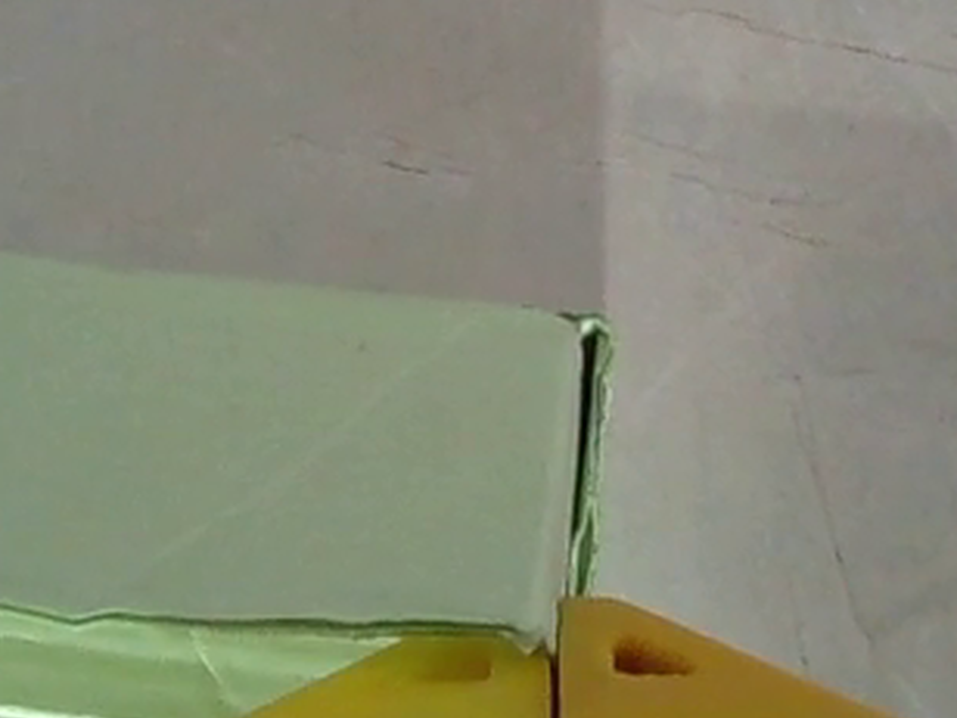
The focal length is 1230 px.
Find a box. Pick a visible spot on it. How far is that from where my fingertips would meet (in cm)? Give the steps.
Where the fingertips would meet: pixel (555, 673), depth ≈ 9.3 cm
Box: pixel (13, 486), depth ≈ 9.0 cm
Forward = object depth - fingertip depth = 9.0 - 9.3 = -0.3 cm
Right of the fingertips ≈ -4.0 cm
Down from the fingertips ≈ -1.5 cm
Straight-line distance = sqrt(forward^2 + right^2 + down^2) = sqrt((-0.3)^2 + (-4.0)^2 + (-1.5)^2) = 4.3 cm
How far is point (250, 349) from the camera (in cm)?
10.1
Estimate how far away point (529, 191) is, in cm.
22.2
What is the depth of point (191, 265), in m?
0.230
